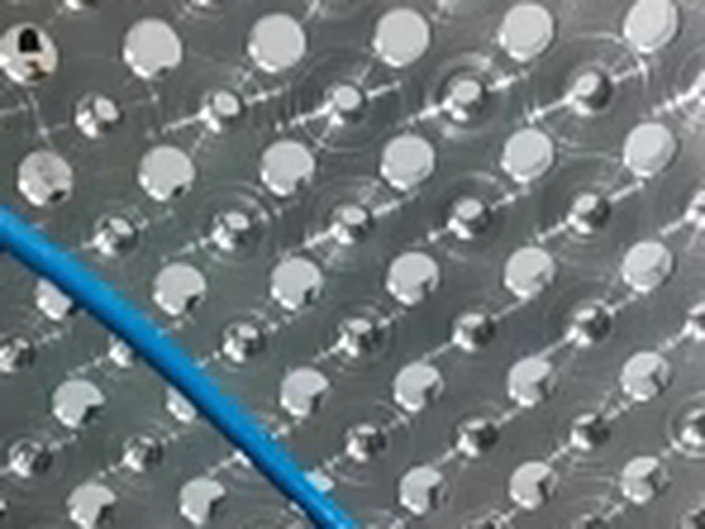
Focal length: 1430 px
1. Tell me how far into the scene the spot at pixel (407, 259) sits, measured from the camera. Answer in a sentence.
It's 25.7 centimetres away.
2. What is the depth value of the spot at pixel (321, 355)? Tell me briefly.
26.2 centimetres from the camera.
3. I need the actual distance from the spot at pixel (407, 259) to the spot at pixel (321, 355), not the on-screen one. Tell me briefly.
About 2.4 centimetres.
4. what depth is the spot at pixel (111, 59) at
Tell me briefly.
Depth: 24.7 centimetres.
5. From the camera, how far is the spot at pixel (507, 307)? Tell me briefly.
About 25.9 centimetres from the camera.
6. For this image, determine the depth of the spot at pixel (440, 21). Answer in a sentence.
I'd say 24.6 centimetres.
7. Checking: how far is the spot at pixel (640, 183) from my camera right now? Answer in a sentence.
It's about 25.3 centimetres away.
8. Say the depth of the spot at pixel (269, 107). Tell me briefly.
About 25.0 centimetres.
